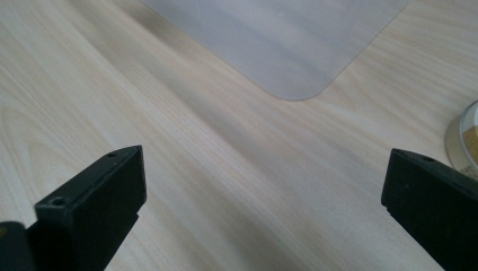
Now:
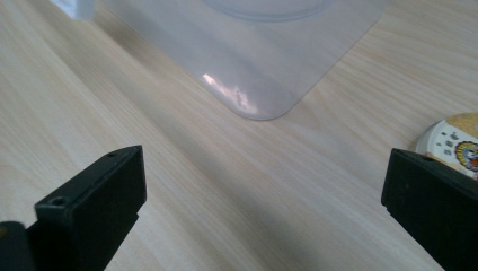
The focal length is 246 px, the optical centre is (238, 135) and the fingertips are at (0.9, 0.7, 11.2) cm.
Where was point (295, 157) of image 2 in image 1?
[331, 135]
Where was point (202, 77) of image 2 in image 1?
[232, 60]
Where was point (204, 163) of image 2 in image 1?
[239, 141]
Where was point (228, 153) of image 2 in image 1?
[262, 131]
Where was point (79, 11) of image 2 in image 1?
out of view
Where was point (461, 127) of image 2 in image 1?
out of view
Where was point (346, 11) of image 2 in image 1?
out of view
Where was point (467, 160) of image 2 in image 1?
out of view
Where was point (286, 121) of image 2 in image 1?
[320, 101]
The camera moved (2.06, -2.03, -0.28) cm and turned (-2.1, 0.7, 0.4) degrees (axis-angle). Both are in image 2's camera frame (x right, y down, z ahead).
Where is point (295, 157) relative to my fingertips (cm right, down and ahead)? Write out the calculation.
In image 1: (331, 135)
Lens distortion: small
Without the rotation = (331, 135) rotated by (2.1, -0.7, -0.4) degrees = (328, 125)
Parallax in x = 328 - 295 = 33 px
Pixels from centre = 328 - 238 = 90 px
Depth = (focal length × move right - pixels from centre × move ahead) / parallax = (246 × 2.06 - 90 × (-0.28)) / 33 = (506.76 - (-25.2)) / 33 = 531.96 / 33 = 16.1 cm
Right of the camera = (x - centre x) × depth / focal length = (295 - 238) × 16.1 / 246 = 3.7 cm
Down from the camera = (y - centre y) × depth / focal length = (157 - 135) × 16.1 / 246 = 1.4 cm
Offset = (right, down, depth) - fingertips = (3.7, 1.4, 16.1) - (0.9, 0.7, 11.2) = (2.8, 0.7, 4.9) cm
Between the fingers? no
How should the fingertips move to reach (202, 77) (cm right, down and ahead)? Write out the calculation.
In image 1: (232, 60)
Lens distortion: small
Without the rotation = (232, 60) rotated by (2.1, -0.7, -0.4) degrees = (228, 50)
Parallax in y = 50 - 77 = -27 px
Pixels from centre = 50 - 135 = -85 px
Depth = (focal length × move down - pixels from centre × move ahead) / parallax = (246 × (-2.03) - (-85) × (-0.28)) / (-27) = (-499.38 - 23.8) / (-27) = -523.18 / (-27) = 19.4 cm
Right of the camera = (x - centre x) × depth / focal length = (202 - 238) × 19.4 / 246 = -2.8 cm
Down from the camera = (y - centre y) × depth / focal length = (77 - 135) × 19.4 / 246 = -4.6 cm
Offset = (right, down, depth) - fingertips = (-2.8, -4.6, 19.4) - (0.9, 0.7, 11.2) = (-3.7, -5.3, 8.2) cm
Between the fingers? no
